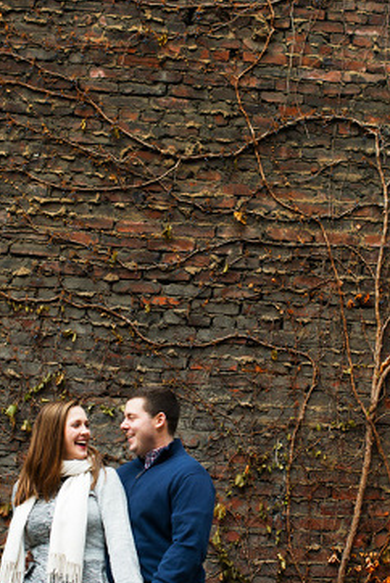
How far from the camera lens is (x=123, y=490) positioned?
130 inches

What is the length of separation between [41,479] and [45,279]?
135 centimetres

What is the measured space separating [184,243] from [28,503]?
65.4 inches

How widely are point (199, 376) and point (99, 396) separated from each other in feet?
1.62

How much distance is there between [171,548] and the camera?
10.3 feet

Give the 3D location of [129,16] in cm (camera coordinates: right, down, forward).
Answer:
(-34, -144, 476)

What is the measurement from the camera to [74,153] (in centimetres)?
461

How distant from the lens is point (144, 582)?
10.7ft

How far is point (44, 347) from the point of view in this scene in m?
4.41

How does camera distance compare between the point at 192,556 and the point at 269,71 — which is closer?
the point at 192,556

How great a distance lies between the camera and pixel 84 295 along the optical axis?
4452 millimetres

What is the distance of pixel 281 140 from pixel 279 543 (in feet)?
6.67

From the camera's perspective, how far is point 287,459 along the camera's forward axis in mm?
4306

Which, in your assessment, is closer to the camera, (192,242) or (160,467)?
(160,467)

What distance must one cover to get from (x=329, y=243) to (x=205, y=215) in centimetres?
65

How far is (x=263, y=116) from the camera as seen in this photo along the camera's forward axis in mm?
4669

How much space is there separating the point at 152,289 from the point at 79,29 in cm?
143

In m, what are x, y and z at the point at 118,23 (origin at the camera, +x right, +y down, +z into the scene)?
(-0.40, -1.40, 4.76)

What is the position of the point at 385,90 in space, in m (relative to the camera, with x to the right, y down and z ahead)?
(1.02, -1.07, 4.73)

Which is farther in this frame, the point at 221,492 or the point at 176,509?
the point at 221,492

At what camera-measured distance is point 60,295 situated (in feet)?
14.6
